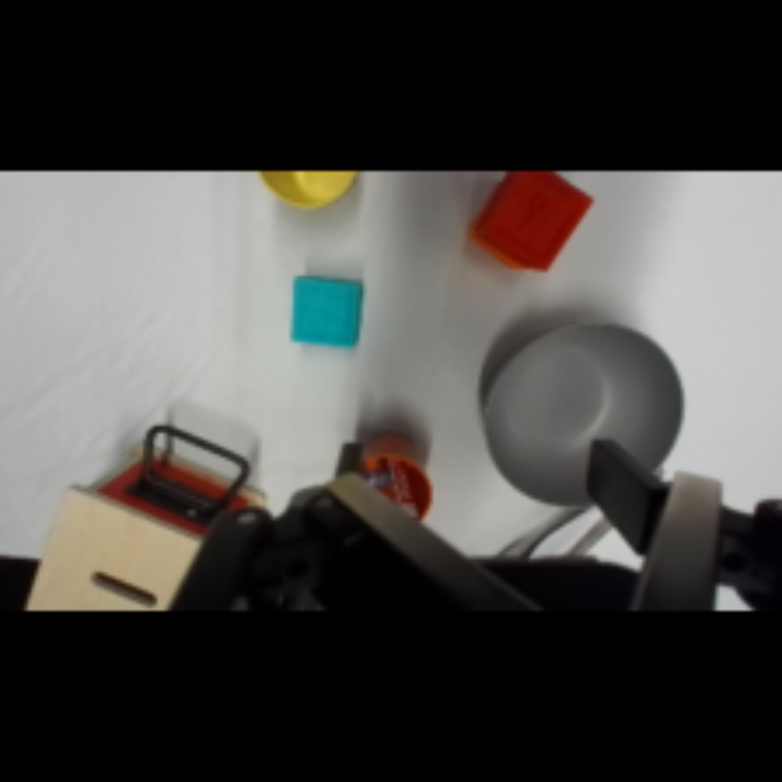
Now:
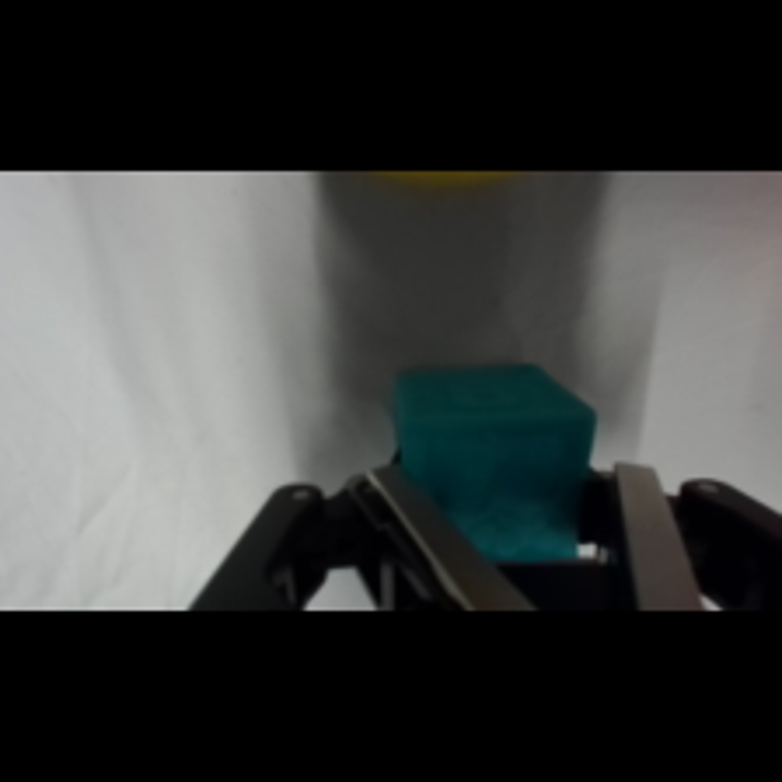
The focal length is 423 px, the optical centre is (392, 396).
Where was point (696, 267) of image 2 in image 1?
[417, 260]
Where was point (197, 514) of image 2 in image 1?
[199, 333]
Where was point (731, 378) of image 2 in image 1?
[431, 309]
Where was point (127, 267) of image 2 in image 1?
[195, 216]
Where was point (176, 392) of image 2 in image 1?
[203, 273]
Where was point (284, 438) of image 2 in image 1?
[246, 302]
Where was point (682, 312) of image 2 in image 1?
[412, 278]
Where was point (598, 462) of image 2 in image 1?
[378, 338]
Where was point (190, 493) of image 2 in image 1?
[198, 322]
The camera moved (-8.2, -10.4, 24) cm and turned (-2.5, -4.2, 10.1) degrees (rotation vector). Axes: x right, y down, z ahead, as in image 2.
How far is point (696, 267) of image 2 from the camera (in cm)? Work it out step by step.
Match in image 1: (417, 260)
Lens distortion: small
Without the rotation = (417, 260) rotated by (2.5, 4.2, -10.1) degrees = (422, 234)
Shift in x = 422 − 696 = -274 px
Pixels from centre = 422 − 392 = 30 px
Depth = (focal length × move right − pixels from centre × move ahead) ÷ shift = (423 × (-8.2) − 30 × 24) ÷ (-274) = (-3468.6 − 720) ÷ (-274) = -4188.6 ÷ (-274) = 15.3 cm
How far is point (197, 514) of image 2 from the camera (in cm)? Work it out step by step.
Match in image 1: (199, 333)
Lens distortion: small
Without the rotation = (199, 333) rotated by (2.5, 4.2, -10.1) degrees = (225, 348)
Shift in y = 348 − 514 = -166 px
Pixels from centre = 348 − 396 = -48 px
Depth = (focal length × move down − pixels from centre × move ahead) ÷ shift = (423 × (-10.4) − (-48) × 24) ÷ (-166) = (-4399.2 − (-1152)) ÷ (-166) = -3247.2 ÷ (-166) = 19.6 cm
